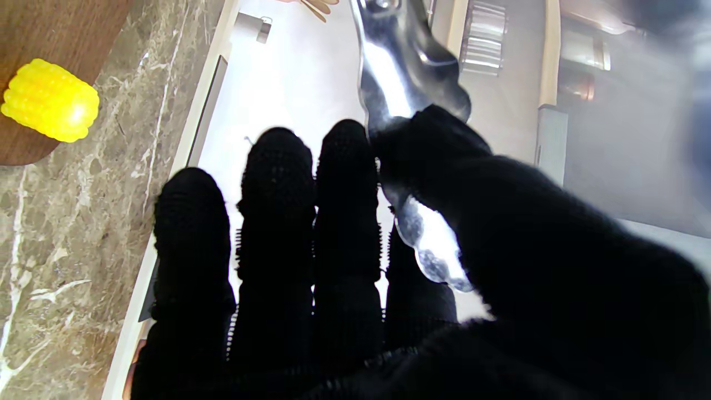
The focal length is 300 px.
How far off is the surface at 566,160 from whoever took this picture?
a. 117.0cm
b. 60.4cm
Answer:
b.
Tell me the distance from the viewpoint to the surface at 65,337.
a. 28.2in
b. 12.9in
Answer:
b.
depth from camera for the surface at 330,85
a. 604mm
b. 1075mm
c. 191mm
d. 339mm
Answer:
a.
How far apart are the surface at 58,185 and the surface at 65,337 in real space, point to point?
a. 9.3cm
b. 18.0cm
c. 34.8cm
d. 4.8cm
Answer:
b.
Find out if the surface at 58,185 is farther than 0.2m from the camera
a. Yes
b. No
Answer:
a.
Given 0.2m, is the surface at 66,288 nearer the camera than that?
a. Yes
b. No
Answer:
b.
